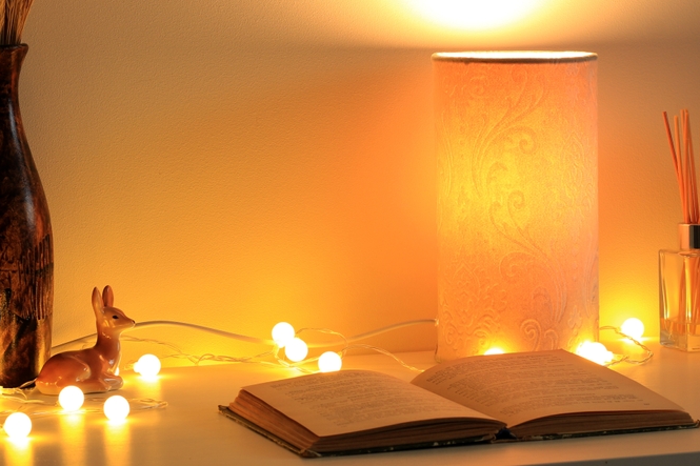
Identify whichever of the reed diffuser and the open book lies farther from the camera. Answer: reed diffuser
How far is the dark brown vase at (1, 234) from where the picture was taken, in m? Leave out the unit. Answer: 1.42
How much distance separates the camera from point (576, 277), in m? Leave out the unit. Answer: 1.52
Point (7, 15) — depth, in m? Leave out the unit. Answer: 1.43
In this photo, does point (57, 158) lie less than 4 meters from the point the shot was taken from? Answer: yes
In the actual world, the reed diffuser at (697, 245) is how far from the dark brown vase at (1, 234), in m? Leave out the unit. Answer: 0.60
